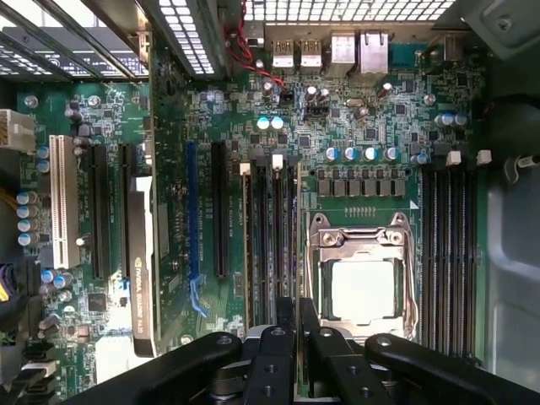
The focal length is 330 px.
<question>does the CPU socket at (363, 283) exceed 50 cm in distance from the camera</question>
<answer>nope</answer>
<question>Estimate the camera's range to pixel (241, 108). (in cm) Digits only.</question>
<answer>22.5</answer>
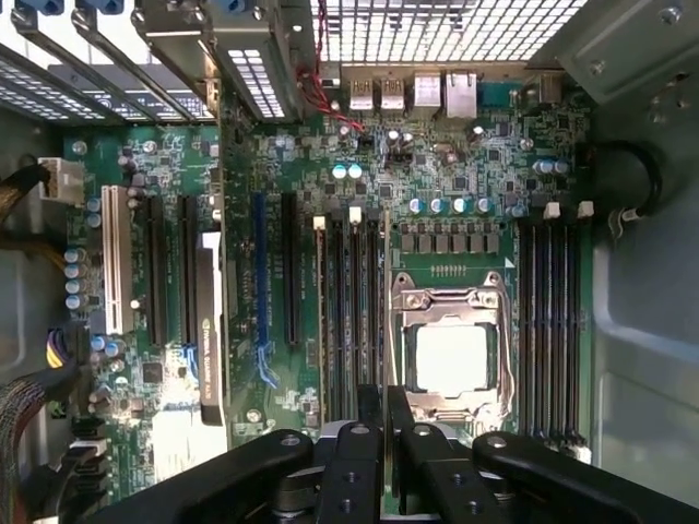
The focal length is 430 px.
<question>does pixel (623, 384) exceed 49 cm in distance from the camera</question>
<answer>nope</answer>
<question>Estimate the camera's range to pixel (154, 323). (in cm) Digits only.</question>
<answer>25.2</answer>
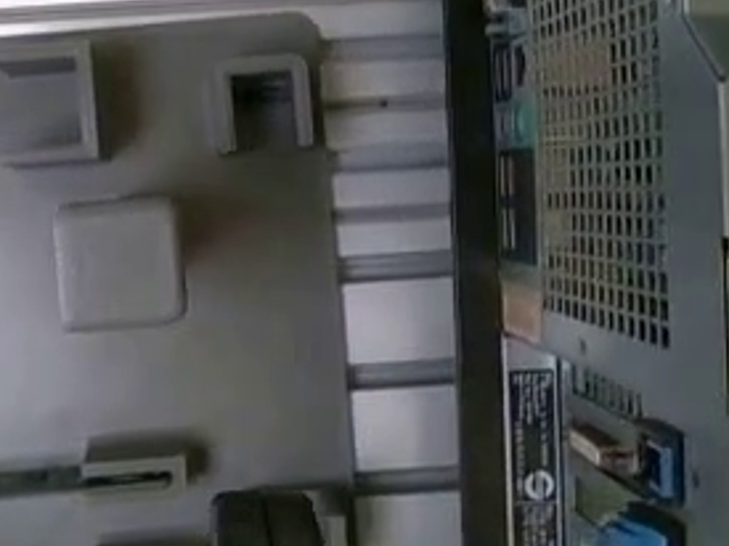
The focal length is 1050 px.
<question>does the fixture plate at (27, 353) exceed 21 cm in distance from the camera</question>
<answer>yep</answer>
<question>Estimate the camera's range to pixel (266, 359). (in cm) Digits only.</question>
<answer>37.6</answer>
